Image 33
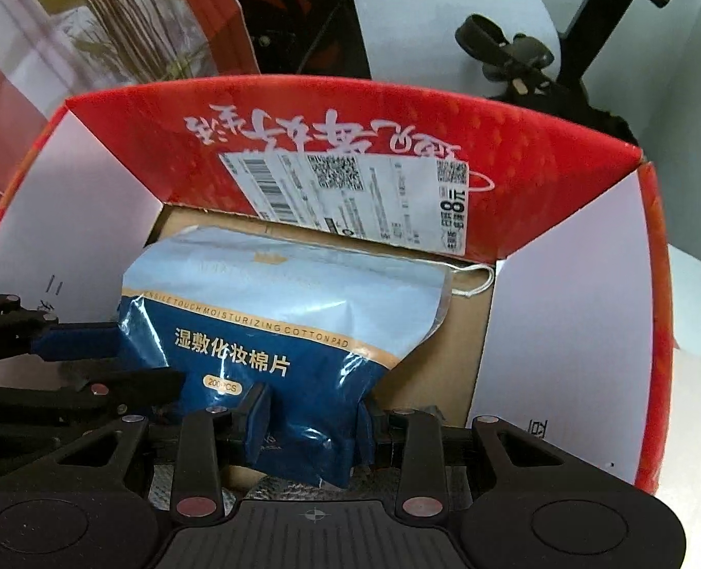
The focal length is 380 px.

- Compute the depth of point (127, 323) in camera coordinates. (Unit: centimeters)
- 17.3 cm
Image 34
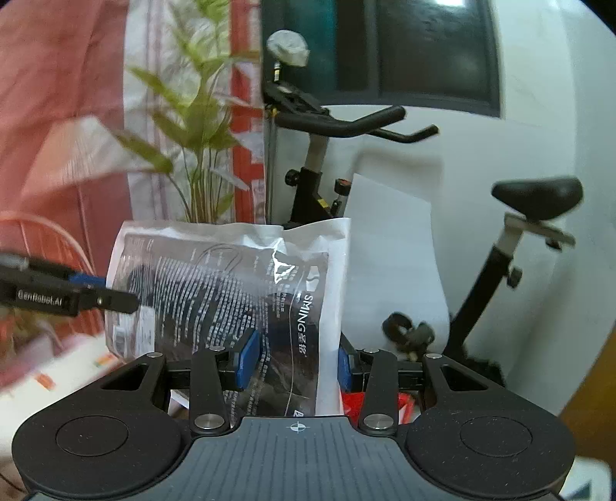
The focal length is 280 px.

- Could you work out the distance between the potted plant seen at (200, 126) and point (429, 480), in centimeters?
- 69.6 cm
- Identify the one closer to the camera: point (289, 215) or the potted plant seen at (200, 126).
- the potted plant seen at (200, 126)
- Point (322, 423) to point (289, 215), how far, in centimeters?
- 93.2 cm
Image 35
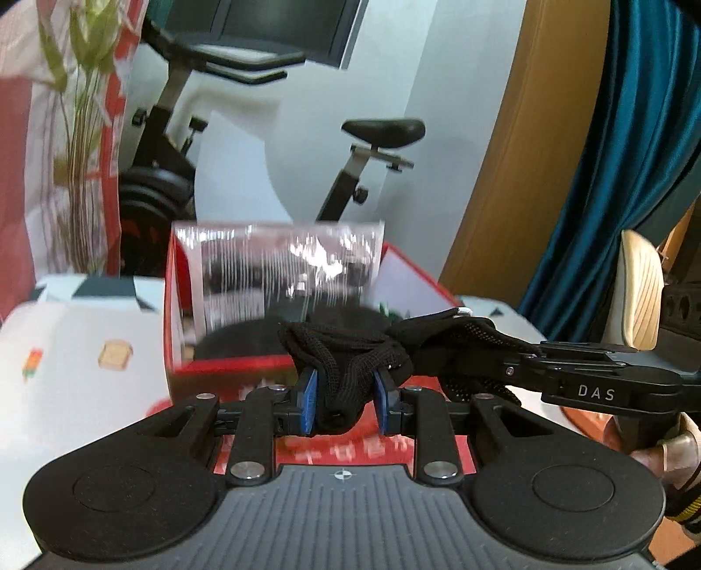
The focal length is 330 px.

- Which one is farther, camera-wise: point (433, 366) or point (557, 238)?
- point (557, 238)
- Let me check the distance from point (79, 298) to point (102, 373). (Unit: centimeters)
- 16.9 cm
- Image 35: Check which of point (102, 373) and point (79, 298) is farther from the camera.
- point (79, 298)
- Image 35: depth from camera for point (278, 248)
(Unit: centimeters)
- 37.1 cm
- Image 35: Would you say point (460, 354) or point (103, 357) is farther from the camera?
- point (103, 357)
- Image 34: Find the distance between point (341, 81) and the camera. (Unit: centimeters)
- 106.4 cm
